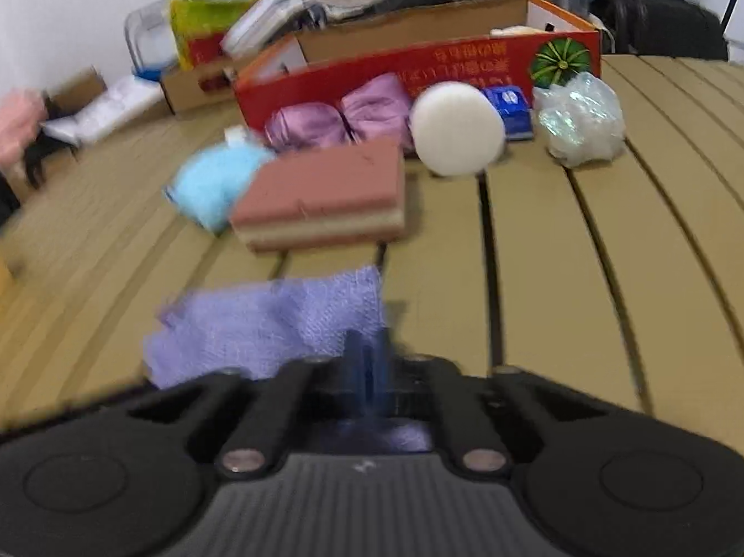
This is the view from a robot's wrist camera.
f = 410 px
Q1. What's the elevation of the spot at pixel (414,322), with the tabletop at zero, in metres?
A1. roughly 0.000 metres

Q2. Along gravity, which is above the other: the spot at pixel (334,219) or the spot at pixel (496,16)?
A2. the spot at pixel (496,16)

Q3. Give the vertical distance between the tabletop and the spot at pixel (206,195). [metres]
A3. roughly 0.029 metres

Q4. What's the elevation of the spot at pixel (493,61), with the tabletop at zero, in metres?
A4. roughly 0.050 metres

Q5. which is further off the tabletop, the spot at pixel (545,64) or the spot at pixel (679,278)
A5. the spot at pixel (545,64)

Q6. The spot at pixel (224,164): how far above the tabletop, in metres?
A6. roughly 0.037 metres

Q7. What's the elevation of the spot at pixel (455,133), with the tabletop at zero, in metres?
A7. roughly 0.030 metres

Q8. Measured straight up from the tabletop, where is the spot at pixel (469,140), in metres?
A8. roughly 0.023 metres

